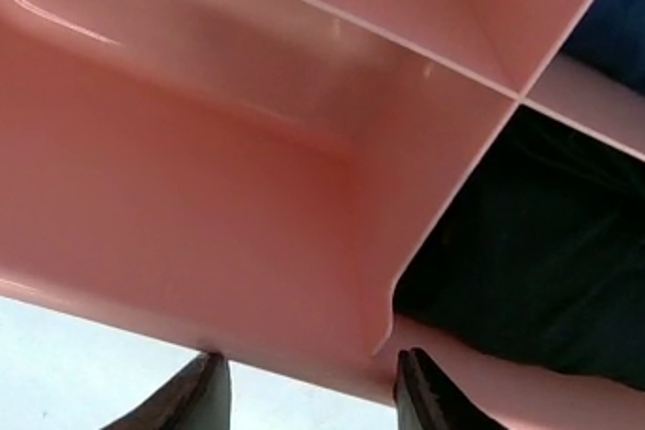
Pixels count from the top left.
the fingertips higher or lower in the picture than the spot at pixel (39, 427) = Higher.
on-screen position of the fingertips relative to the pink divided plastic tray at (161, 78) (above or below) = Below.
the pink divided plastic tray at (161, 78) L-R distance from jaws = Left: 39 millimetres.
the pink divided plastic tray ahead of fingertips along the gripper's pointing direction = 64 millimetres.
